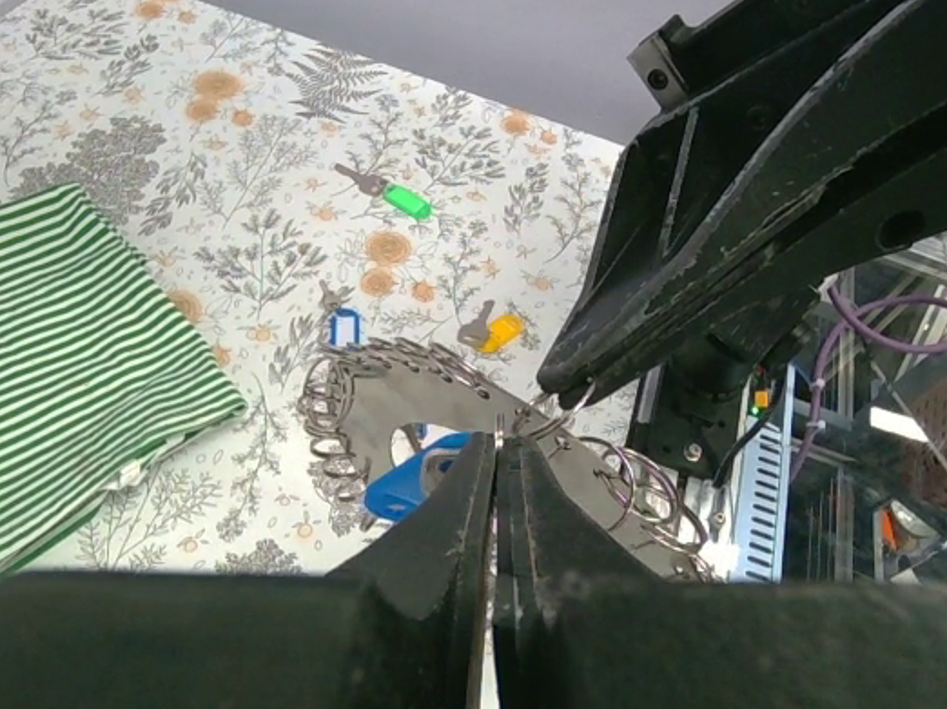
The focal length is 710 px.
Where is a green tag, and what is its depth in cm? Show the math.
Location: (403, 198)
Edge pixels: (385, 188), (431, 215)
Size in pixels = sqrt((431 - 385)^2 + (215 - 188)^2) = 53 px
Real size: about 5.1 cm
Distance from the camera = focal length * real size / size in pixels = 710 * 5.1 / 53 = 68.3 cm
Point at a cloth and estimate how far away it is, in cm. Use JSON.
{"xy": [68, 374], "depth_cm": 49.2}
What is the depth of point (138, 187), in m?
0.608
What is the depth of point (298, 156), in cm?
66.2
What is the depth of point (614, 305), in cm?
15.9
